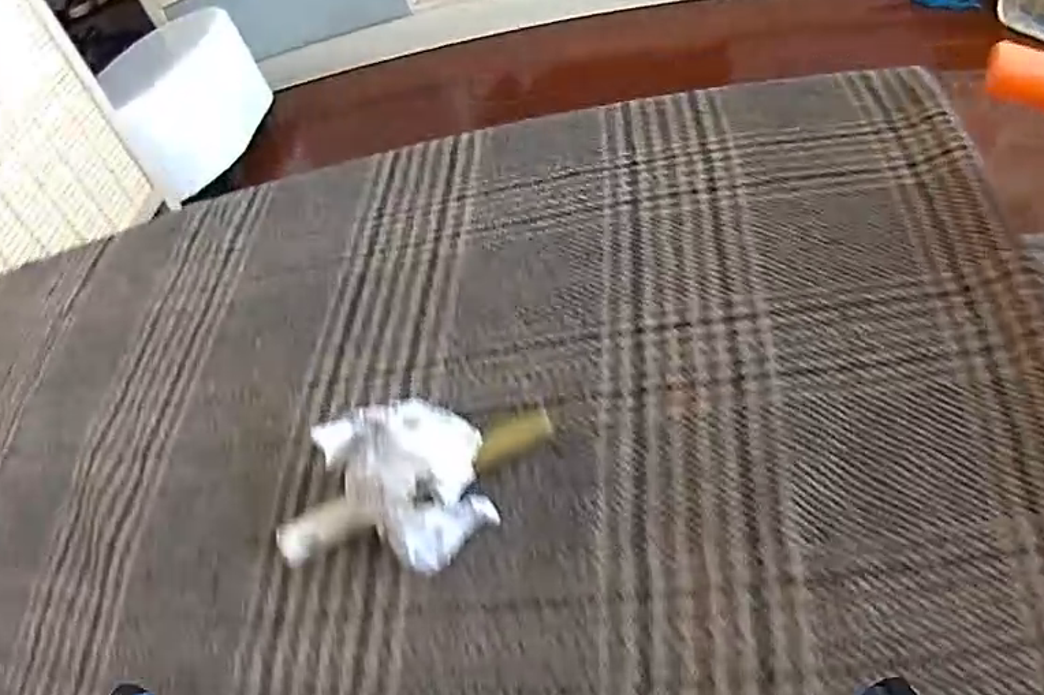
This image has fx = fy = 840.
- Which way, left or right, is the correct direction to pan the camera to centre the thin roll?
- Left
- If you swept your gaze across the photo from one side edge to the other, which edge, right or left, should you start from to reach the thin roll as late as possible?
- Right
